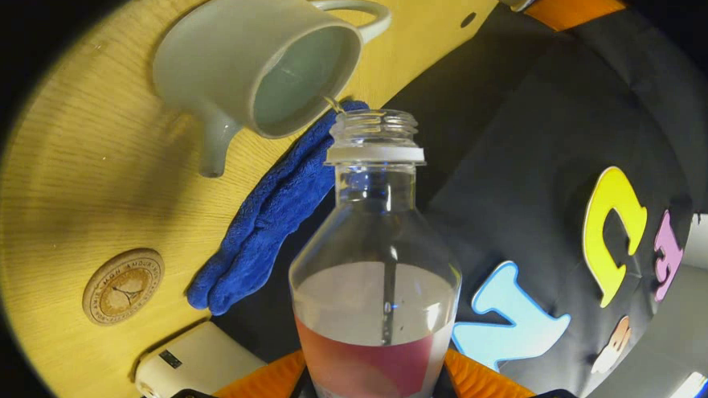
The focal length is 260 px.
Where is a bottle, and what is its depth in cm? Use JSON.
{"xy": [373, 269], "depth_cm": 7.8}
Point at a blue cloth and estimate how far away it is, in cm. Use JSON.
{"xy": [272, 197], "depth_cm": 27.0}
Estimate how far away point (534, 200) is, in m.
0.40
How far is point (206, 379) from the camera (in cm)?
23.2
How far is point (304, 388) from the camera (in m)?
0.10
